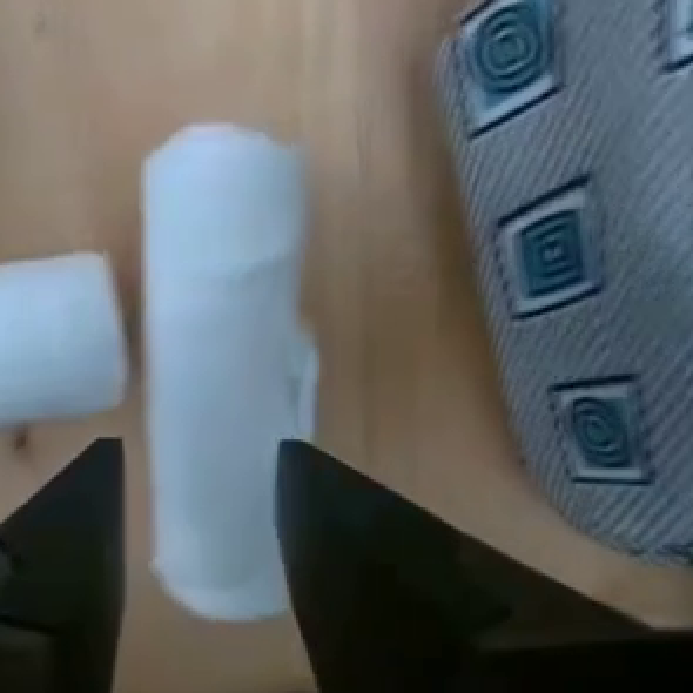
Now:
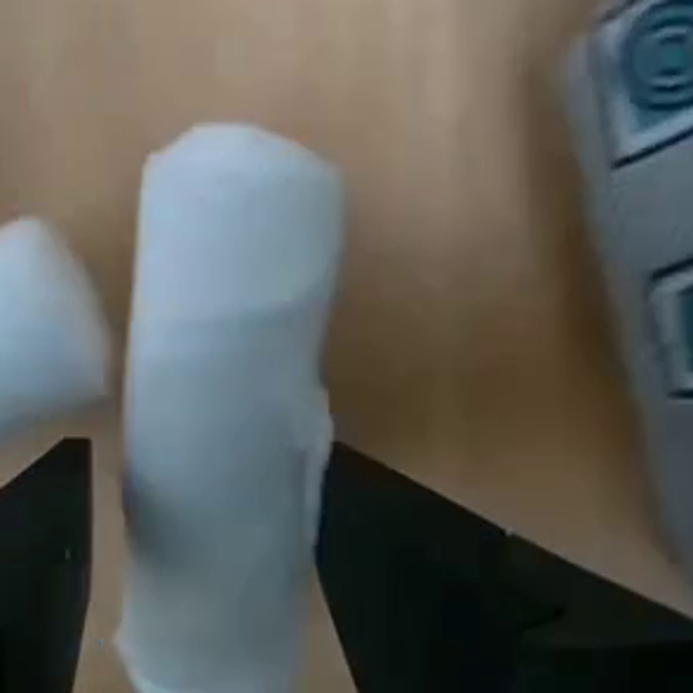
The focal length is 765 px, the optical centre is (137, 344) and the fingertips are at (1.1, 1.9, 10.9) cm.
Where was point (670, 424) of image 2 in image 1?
[514, 342]
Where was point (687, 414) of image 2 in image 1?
[524, 333]
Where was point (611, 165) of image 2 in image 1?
[468, 137]
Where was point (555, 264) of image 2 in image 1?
[430, 217]
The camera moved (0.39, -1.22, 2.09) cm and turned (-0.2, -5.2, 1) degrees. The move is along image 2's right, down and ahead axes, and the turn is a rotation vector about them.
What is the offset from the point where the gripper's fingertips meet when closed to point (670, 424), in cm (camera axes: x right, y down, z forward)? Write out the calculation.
Match in image 1: (514, 342)
Lens distortion: small
Without the rotation = (514, 342) rotated by (0.2, 5.2, -1) degrees = (604, 332)
Shift in y = 332 - 424 = -92 px
Pixels from centre = 332 - 344 = -12 px
Depth = (focal length × move down - pixels from centre × move ahead) / shift = (765 × (-1.22) - (-12) × 2.09) / (-92) = (-933.3 - (-25.08)) / (-92) = -908.22 / (-92) = 9.9 cm
Right of the camera = (x - centre x) × depth / focal length = (670 - 137) × 9.9 / 765 = 6.9 cm
Down from the camera = (y - centre y) × depth / focal length = (424 - 344) × 9.9 / 765 = 1.0 cm
From the fingertips = (right, down, depth) - fingertips = (6.9, 1.0, 9.9) - (1.1, 1.9, 10.9) = (5.8, -0.9, -1.0) cm
Between the fingers? no
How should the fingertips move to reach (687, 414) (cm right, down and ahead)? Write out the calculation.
Match in image 1: (524, 333)
Lens distortion: small
Without the rotation = (524, 333) rotated by (0.2, 5.2, -1) degrees = (615, 322)
Shift in y = 322 - 414 = -92 px
Pixels from centre = 322 - 344 = -22 px
Depth = (focal length × move down - pixels from centre × move ahead) / shift = (765 × (-1.22) - (-22) × 2.09) / (-92) = (-933.3 - (-45.98)) / (-92) = -887.32 / (-92) = 9.6 cm
Right of the camera = (x - centre x) × depth / focal length = (687 - 137) × 9.6 / 765 = 6.9 cm
Down from the camera = (y - centre y) × depth / focal length = (414 - 344) × 9.6 / 765 = 0.9 cm
From the fingertips = (right, down, depth) - fingertips = (6.9, 0.9, 9.6) - (1.1, 1.9, 10.9) = (5.8, -1.0, -1.3) cm
Between the fingers? no
